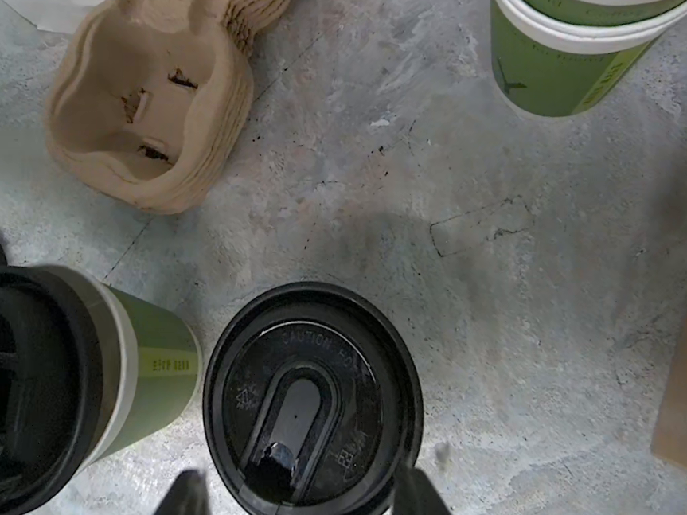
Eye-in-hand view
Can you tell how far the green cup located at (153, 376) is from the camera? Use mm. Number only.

254

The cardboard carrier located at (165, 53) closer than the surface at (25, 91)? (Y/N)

Y.

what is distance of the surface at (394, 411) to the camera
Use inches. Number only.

8.0

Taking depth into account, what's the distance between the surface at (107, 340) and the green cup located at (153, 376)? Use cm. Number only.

4.7

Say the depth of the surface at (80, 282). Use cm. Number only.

21.7

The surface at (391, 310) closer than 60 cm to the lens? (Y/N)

Y.

